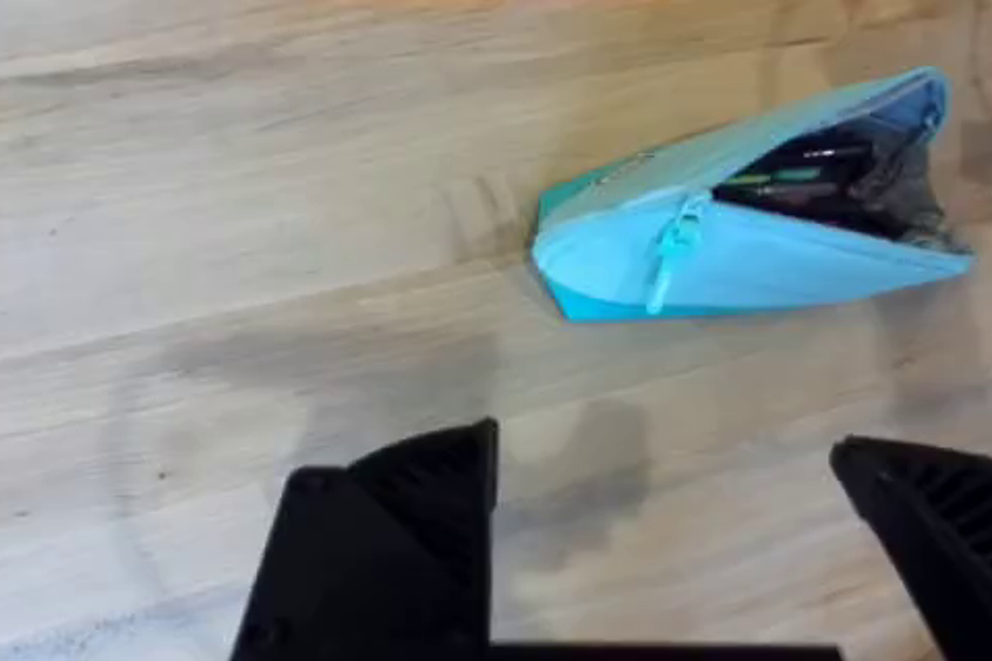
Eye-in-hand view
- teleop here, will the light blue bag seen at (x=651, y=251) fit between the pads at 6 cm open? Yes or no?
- No.
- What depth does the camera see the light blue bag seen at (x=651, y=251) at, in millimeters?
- 375 mm.
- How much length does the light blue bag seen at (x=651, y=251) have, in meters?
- 0.233 m.
